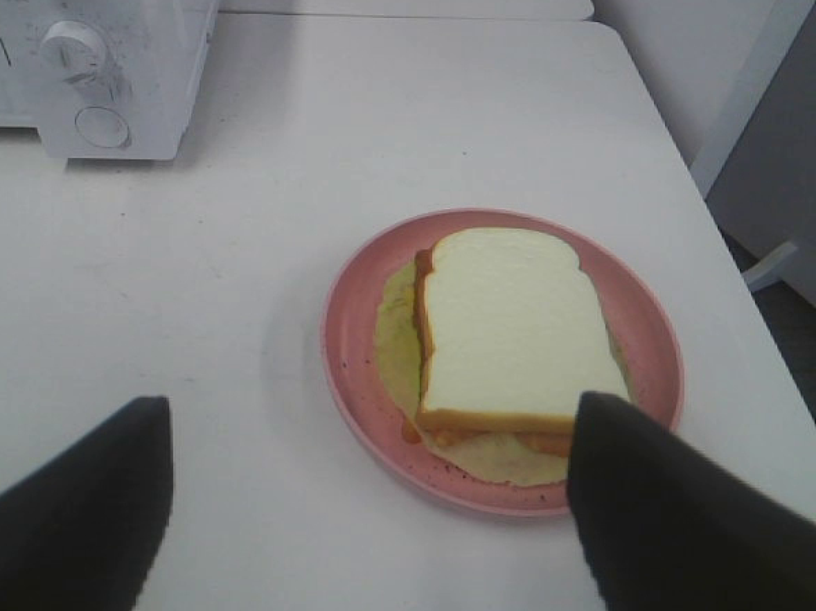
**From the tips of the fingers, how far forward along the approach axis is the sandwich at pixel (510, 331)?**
23.7 centimetres

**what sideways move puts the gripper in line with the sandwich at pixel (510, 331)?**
right: 8.0 centimetres

